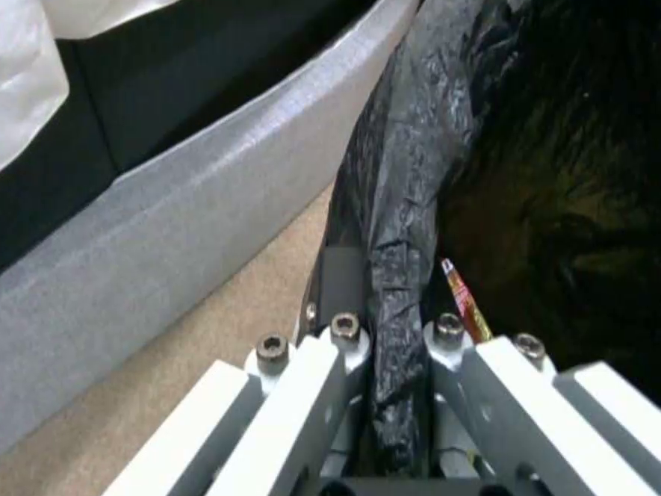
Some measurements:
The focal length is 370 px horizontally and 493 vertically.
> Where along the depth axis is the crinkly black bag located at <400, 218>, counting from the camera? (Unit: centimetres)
10.4 cm
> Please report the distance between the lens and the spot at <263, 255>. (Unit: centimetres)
58.5 cm
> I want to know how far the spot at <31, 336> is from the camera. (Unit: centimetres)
35.0 cm
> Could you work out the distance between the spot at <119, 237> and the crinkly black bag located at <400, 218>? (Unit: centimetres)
34.6 cm
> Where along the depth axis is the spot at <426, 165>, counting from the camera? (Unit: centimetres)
10.9 cm
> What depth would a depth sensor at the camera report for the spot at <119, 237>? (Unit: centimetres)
36.4 cm
